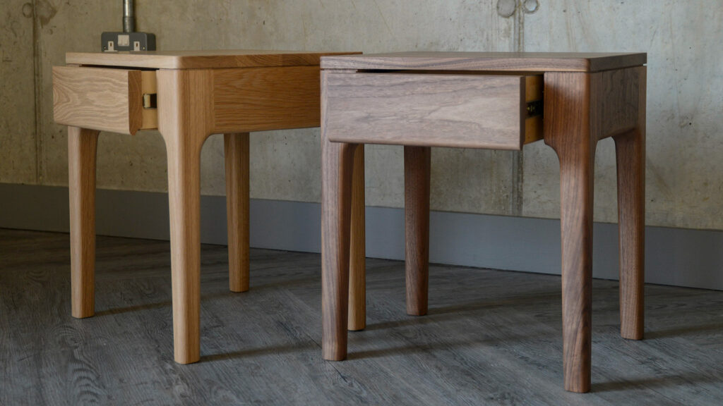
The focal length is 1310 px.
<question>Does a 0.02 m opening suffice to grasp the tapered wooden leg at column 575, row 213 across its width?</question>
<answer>nope</answer>
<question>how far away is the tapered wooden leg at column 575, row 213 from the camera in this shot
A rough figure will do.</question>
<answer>About 1.9 m.</answer>
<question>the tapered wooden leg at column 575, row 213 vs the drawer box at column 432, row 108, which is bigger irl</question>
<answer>It's the tapered wooden leg.</answer>
